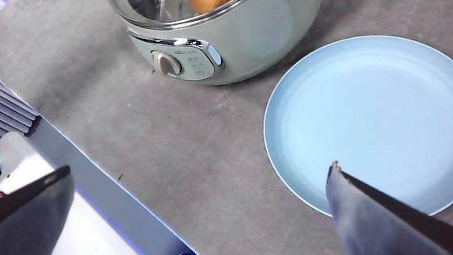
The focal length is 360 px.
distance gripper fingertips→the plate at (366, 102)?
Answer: Around 30.4 cm to the plate.
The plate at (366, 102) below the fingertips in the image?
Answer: No.
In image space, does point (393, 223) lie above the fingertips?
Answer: No.
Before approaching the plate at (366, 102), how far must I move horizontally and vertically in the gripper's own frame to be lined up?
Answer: It's 17.3 cm to the right and 6.4 cm down in the gripper's frame.
